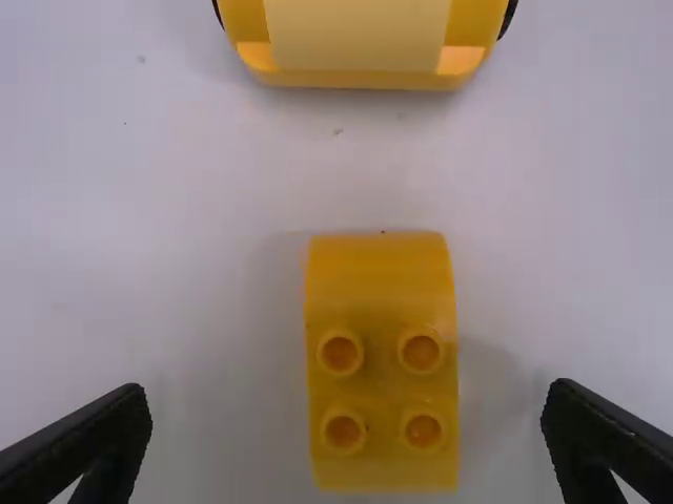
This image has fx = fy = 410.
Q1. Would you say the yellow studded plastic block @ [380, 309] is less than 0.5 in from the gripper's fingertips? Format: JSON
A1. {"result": false}

